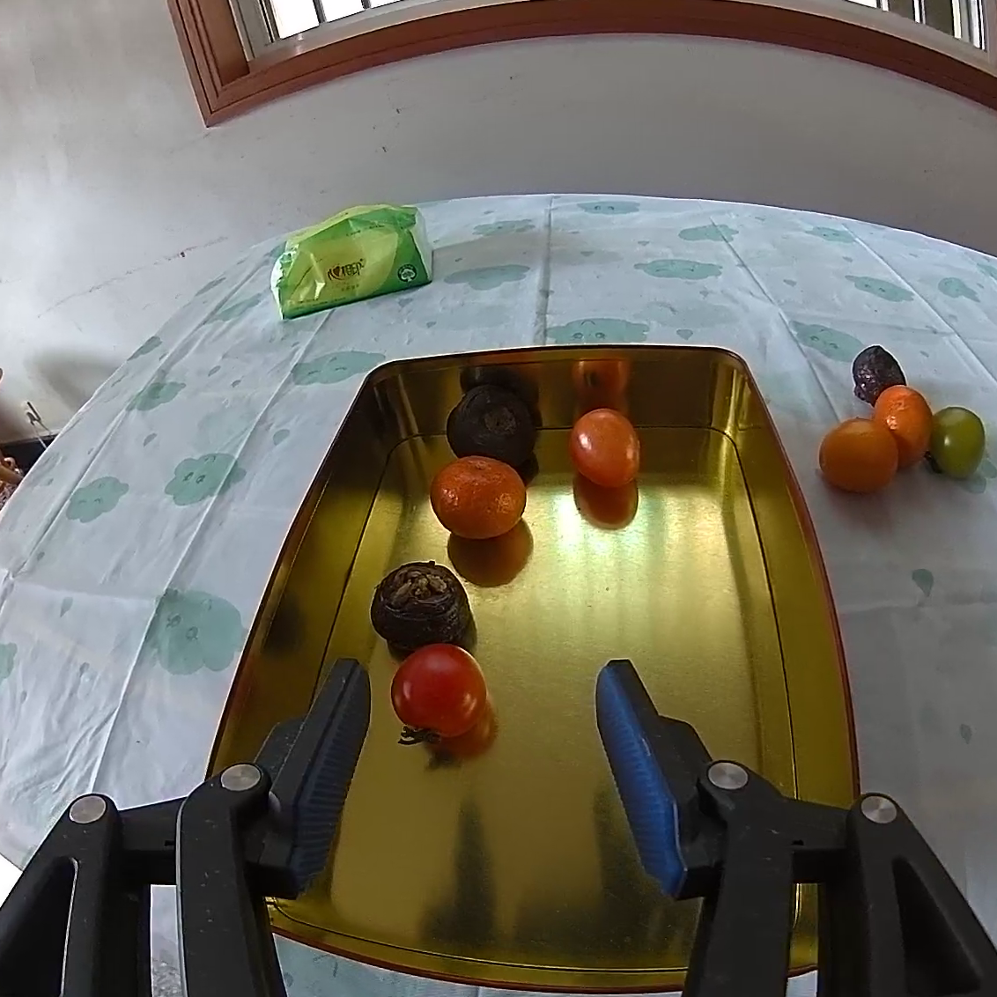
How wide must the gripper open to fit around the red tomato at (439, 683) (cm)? 3.1 cm.
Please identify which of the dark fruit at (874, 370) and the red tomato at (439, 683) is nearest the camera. The red tomato.
